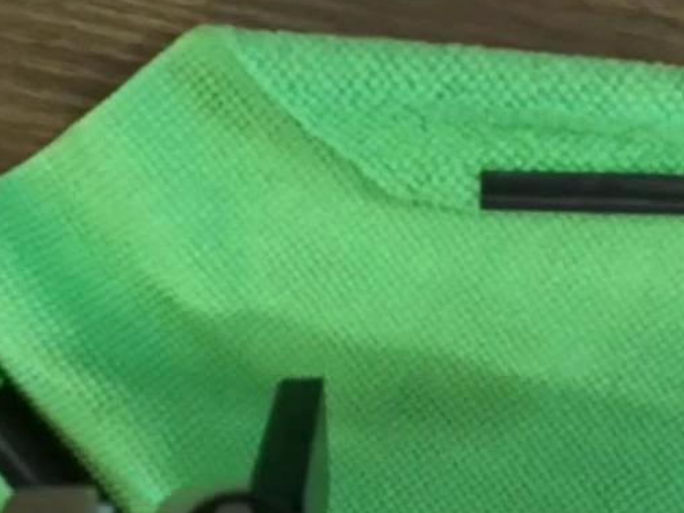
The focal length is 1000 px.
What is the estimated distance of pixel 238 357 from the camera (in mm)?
207

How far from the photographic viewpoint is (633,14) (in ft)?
0.628

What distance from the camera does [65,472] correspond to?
206 mm

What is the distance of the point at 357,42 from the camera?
18.4cm

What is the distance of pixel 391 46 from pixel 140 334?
0.077m

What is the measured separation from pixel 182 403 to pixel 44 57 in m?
0.076

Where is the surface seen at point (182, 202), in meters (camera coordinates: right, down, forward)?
(-0.031, -0.010, 0.201)

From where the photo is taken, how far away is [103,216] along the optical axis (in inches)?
7.98

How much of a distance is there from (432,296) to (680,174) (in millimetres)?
54

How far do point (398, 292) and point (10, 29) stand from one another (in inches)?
3.72

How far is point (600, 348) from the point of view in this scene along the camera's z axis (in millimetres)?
199

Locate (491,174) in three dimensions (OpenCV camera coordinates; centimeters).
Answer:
(2.9, -1.6, 18.9)

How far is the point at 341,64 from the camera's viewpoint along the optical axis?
0.184 metres

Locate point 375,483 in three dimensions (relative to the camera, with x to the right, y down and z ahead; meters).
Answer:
(0.007, 0.048, 0.208)

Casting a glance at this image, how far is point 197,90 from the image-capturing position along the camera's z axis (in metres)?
0.195

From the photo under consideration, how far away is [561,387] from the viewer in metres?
0.202

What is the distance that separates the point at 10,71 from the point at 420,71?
8.7cm
